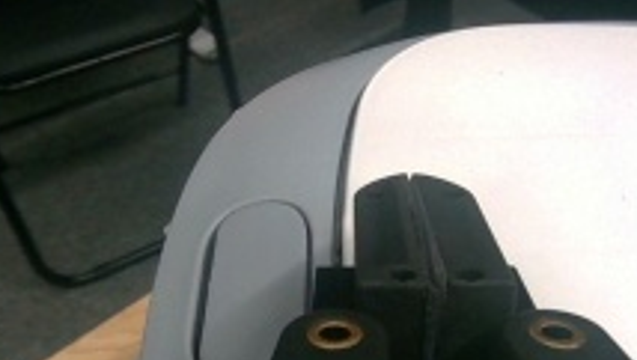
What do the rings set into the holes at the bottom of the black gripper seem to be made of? Brass-coloured metal
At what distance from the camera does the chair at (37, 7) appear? 100.7 cm
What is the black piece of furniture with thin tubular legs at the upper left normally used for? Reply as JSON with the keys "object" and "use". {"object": "chair", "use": "sitting on"}
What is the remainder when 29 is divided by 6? Five
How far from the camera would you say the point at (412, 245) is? 8.5 cm
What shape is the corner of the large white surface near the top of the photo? The corner is smoothly rounded.
